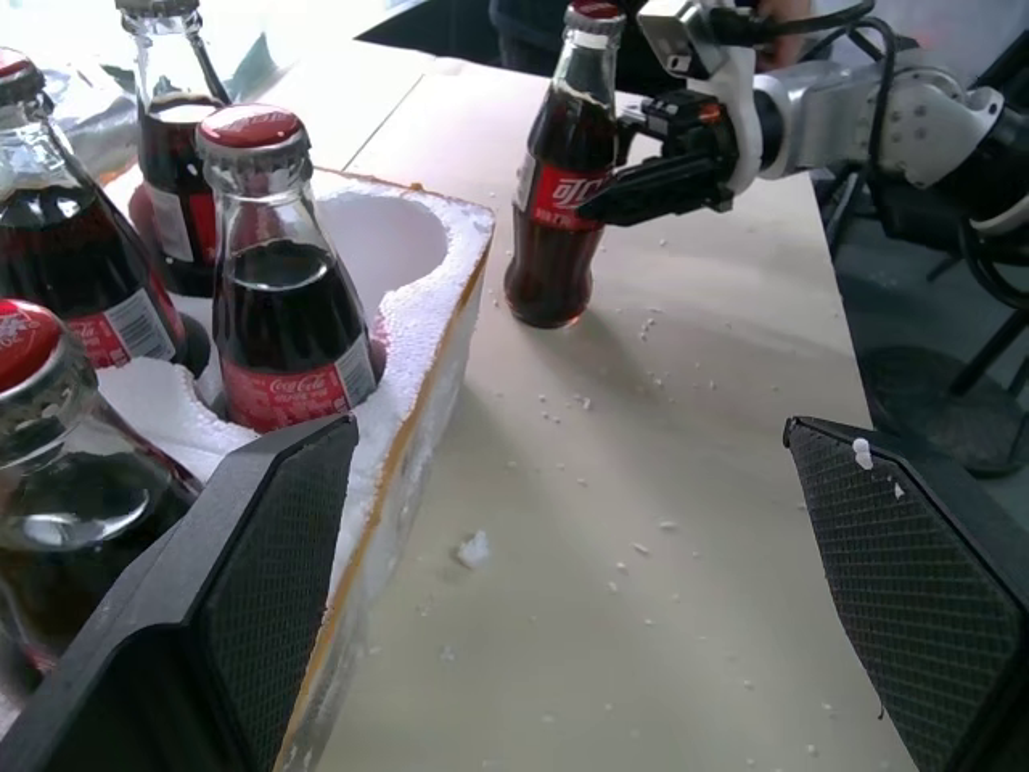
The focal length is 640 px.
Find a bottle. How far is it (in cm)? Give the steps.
Pixel: (573, 137)
Endpoints: (526, 156), (610, 171)
Size in the image = √((610 − 526)² + (171 − 156)²) = 85 px
Real size ≈ 4.5 cm
Depth = focal length × real size / size in the image = 640 × 4.5 / 85 = 33.9 cm
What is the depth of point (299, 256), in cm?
18.2
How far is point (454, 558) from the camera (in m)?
0.275
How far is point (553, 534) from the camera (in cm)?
29.0
